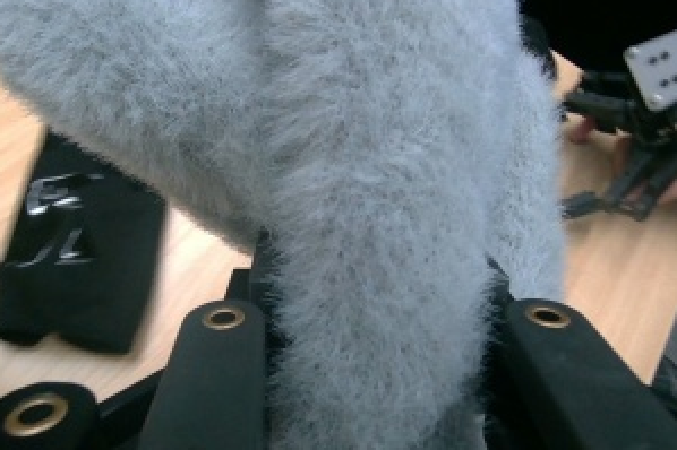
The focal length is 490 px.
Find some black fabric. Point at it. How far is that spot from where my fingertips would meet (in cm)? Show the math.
Where the fingertips would meet: at (368, 279), depth ≈ 11.2 cm
Black fabric: at (71, 277), depth ≈ 30.4 cm
Ahead = object depth − fingertip depth = 30.4 − 11.2 = 19.2 cm
Right of the fingertips ≈ -16.7 cm
Down from the fingertips ≈ 1.0 cm
Straight-line distance = √(ahead² + right² + down²) = √(19.2² + (-16.7)² + 1.0²) = 25.5 cm
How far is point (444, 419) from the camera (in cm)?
7.6
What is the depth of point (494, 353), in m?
0.08
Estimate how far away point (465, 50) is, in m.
0.08
